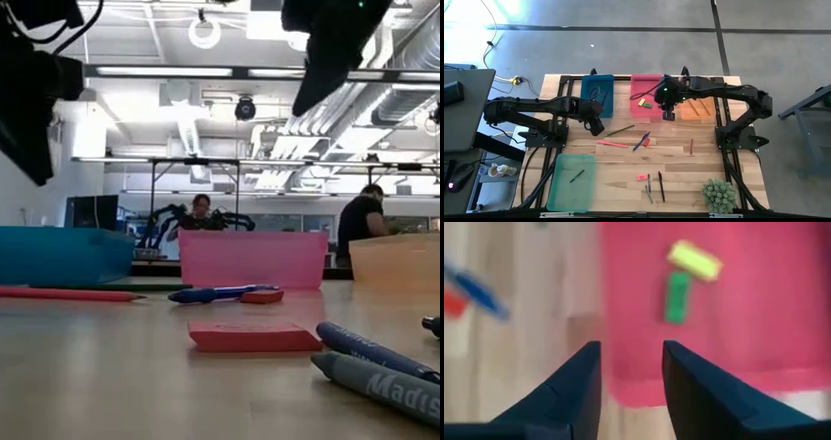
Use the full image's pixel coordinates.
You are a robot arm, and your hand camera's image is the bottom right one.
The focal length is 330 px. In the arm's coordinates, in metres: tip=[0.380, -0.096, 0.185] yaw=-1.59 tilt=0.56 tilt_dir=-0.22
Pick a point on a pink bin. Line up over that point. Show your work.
Pink bin: pixel (760, 319)
Spot straight below the gripper: (592, 358)
Error right in the image ≈ 0.170 m
Error up in the image ≈ 0.038 m
Image right, in the arm's axes = (cos(yaw), sin(yaw)) = (cos(-1.59), sin(-1.59)) = (-0.019, -1.000)
Image up, in the arm's axes = (-sin(yaw), cos(yaw)) = (1.000, -0.019)
Move = error right × image right + error up × image up = 0.170 × (-0.019, -1.000) + 0.038 × (1.000, -0.019) = (0.035, -0.171) m
New position = tip + move = (0.380, -0.096) + (0.035, -0.171) = (0.415, -0.267) m
Length of the move = √(0.035² + (-0.171)²) = 0.175 m
Lined up already (within 0.02 m)? 0.175 ≥ 0.02, so no
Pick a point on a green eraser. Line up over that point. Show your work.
Green eraser: pixel (677, 298)
Spot straight below the gripper: (592, 358)
Error right in the image ≈ 0.080 m
Error up in the image ≈ 0.056 m
Image right, in the arm's axes = (cos(yaw), sin(yaw)) = (cos(-1.59), sin(-1.59)) = (-0.019, -1.000)
Image up, in the arm's axes = (-sin(yaw), cos(yaw)) = (1.000, -0.019)
Move = error right × image right + error up × image up = 0.080 × (-0.019, -1.000) + 0.056 × (1.000, -0.019) = (0.054, -0.081) m
New position = tip + move = (0.380, -0.096) + (0.054, -0.081) = (0.434, -0.177) m
Length of the move = √(0.054² + (-0.081)²) = 0.097 m
Lined up already (within 0.02 m)? 0.097 ≥ 0.02, so no
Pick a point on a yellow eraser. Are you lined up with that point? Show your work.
Yellow eraser: pixel (695, 259)
Spot straight below the gripper: (592, 358)
Error right in the image ≈ 0.099 m
Error up in the image ≈ 0.094 m
Image right, in the arm's axes = (cos(yaw), sin(yaw)) = (cos(-1.59), sin(-1.59)) = (-0.019, -1.000)
Image up, in the arm's axes = (-sin(yaw), cos(yaw)) = (1.000, -0.019)
Move = error right × image right + error up × image up = 0.099 × (-0.019, -1.000) + 0.094 × (1.000, -0.019) = (0.092, -0.101) m
New position = tip + move = (0.380, -0.096) + (0.092, -0.101) = (0.472, -0.197) m
Length of the move = √(0.092² + (-0.101)²) = 0.137 m
Lined up (within 0.02 m)? 0.137 ≥ 0.02, so no
